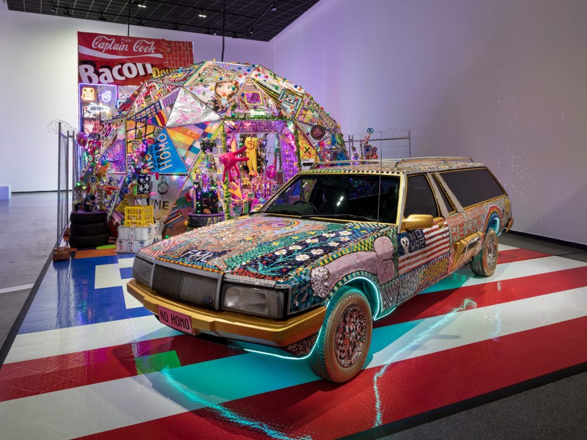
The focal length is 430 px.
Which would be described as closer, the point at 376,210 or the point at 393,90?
the point at 376,210

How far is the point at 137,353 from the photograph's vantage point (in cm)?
373

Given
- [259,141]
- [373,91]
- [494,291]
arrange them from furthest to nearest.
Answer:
[373,91] > [259,141] > [494,291]

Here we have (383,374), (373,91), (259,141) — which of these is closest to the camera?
(383,374)

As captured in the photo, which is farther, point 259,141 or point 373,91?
point 373,91

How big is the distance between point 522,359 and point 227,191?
6.88 metres

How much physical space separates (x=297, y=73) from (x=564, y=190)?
43.1 ft

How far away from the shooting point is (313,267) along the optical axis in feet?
9.30

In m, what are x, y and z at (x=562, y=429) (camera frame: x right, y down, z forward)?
(1.62, 1.26, 2.57)

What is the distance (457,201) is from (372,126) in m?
9.21

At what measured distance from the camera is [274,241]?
3.27 metres

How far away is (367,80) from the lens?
13604 millimetres

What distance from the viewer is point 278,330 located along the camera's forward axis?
2552 mm

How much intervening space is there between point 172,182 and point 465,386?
7.08 metres

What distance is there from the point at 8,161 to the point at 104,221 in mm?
13141

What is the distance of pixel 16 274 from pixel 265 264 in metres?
5.06

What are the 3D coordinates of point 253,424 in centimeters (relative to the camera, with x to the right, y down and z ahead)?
(-24, 126, 267)

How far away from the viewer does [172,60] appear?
14.8 m

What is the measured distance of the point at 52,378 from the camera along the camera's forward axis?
3.32m

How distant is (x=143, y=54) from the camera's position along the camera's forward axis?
1439 cm

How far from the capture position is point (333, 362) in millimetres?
2934

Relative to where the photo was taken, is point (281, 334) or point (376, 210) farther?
point (376, 210)

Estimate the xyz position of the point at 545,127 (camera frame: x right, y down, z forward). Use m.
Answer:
(4.84, -1.78, 8.19)
